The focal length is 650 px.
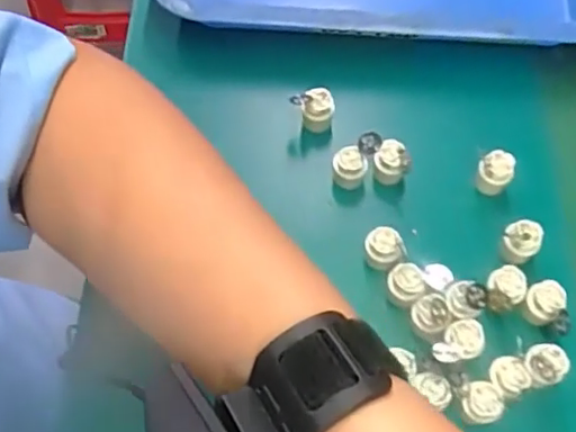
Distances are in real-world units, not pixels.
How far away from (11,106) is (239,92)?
0.244m

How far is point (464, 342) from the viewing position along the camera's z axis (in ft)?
1.208

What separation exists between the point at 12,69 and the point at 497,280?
27.8cm

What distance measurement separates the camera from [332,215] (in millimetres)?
449

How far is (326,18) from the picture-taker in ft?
1.478

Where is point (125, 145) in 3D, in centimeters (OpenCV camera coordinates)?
(-6.9, -3.0, 27.7)

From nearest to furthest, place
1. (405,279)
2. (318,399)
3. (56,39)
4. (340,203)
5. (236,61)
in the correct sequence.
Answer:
(318,399) → (56,39) → (405,279) → (340,203) → (236,61)

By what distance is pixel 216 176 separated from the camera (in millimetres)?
274

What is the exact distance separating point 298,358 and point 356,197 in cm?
23.7

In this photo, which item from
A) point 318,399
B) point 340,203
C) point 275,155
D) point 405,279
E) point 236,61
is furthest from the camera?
point 275,155

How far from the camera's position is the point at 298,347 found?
216 millimetres

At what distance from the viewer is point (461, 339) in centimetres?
36.9

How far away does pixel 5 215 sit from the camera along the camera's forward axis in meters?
0.295

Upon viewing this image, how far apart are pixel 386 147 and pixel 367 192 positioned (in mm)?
36

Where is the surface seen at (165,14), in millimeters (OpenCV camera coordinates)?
(-88, -146, 470)

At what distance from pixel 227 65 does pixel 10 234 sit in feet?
0.781

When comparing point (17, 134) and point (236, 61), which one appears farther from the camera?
point (236, 61)

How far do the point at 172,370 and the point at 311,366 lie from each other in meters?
0.057

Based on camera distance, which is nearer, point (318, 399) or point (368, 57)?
point (318, 399)

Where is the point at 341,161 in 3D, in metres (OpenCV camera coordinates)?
(0.034, -0.035, 0.413)

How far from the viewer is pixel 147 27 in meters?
0.481

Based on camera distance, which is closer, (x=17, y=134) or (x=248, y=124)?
(x=17, y=134)

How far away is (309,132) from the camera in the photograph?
17.69 inches
